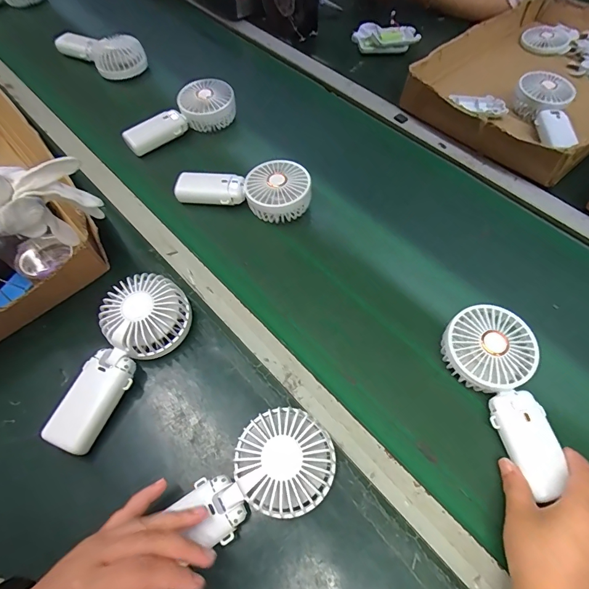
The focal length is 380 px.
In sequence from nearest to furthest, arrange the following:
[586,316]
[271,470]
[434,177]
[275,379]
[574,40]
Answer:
[271,470]
[275,379]
[586,316]
[434,177]
[574,40]

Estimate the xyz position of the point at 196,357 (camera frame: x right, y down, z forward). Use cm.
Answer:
(-10.4, 6.7, 39.9)

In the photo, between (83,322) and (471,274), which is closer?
(83,322)

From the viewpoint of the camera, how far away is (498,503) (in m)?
0.339

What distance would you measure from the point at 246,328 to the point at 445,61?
0.625 m

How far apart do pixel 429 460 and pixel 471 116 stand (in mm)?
486

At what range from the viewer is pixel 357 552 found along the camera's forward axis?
0.315 m

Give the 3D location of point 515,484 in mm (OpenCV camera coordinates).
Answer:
(196, 169, 333)

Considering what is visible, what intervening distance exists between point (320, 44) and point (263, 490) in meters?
0.867

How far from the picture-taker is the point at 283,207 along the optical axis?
19.01 inches

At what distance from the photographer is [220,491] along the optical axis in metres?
0.313

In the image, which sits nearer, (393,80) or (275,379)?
(275,379)

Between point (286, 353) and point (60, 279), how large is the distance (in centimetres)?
25.1

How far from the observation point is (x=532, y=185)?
21.91 inches

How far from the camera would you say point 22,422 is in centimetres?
36.4

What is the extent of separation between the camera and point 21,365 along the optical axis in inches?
15.53

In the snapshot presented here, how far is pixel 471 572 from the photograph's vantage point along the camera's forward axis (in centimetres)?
31.2

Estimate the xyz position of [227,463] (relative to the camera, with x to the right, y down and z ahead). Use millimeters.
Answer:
(-62, 157, 348)

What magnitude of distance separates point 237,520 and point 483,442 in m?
0.243

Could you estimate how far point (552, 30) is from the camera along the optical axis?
0.746 m

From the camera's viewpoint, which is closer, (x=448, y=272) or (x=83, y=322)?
(x=83, y=322)

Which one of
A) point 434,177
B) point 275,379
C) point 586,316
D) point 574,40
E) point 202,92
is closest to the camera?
point 275,379

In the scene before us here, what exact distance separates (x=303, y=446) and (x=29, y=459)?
0.262m
